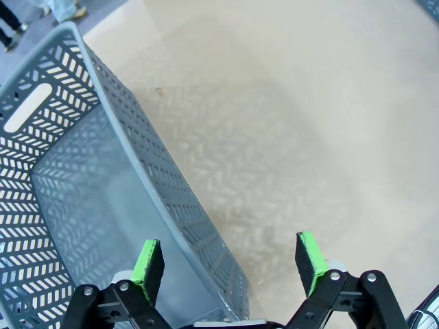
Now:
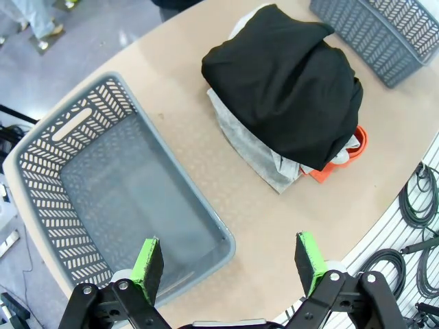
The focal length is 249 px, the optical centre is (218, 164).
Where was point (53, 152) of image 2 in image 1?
[13, 147]
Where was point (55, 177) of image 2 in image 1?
[22, 179]
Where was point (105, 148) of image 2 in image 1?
[82, 140]
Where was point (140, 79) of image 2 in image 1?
[134, 43]
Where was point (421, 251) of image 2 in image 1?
out of view
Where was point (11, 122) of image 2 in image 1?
hidden
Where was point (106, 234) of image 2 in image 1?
[82, 261]
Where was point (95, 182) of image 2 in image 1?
[68, 188]
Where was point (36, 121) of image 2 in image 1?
hidden
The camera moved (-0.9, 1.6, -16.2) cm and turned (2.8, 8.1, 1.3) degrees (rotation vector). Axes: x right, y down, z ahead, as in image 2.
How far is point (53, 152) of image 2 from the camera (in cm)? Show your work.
In image 1: (13, 147)
Lens distortion: too large to triangulate
Depth by eye ~ 36.6 cm
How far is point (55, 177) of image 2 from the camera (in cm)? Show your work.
In image 1: (22, 179)
Lens distortion: too large to triangulate
Depth by eye ~ 39.6 cm
